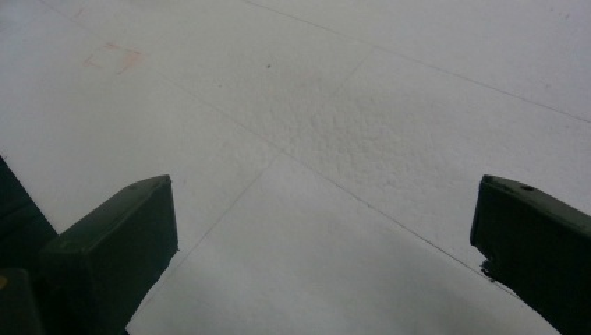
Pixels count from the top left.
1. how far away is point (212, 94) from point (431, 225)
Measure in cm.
14.8 cm.
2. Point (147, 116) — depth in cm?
19.5 cm.
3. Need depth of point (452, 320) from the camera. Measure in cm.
11.3 cm.
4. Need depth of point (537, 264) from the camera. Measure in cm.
7.0 cm.
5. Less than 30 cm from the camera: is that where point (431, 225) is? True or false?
True.
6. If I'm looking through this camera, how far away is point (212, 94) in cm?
19.4 cm.
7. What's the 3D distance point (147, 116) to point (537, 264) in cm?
20.4 cm.
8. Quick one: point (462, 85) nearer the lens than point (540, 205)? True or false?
False.
